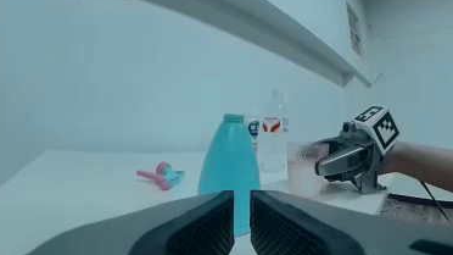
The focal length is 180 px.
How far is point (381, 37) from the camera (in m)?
1.99
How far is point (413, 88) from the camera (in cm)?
168.0
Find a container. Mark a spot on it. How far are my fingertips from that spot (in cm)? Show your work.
Where the fingertips would meet: pixel (255, 186), depth ≈ 11.0 cm
Container: pixel (230, 153), depth ≈ 20.9 cm
Forward = object depth − fingertip depth = 20.9 − 11.0 = 9.9 cm
Right of the fingertips ≈ -2.2 cm
Down from the fingertips ≈ 0.6 cm
Total distance = √(forward² + right² + down²) = √(9.9² + (-2.2)² + 0.6²) = 10.2 cm
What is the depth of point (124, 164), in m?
0.40
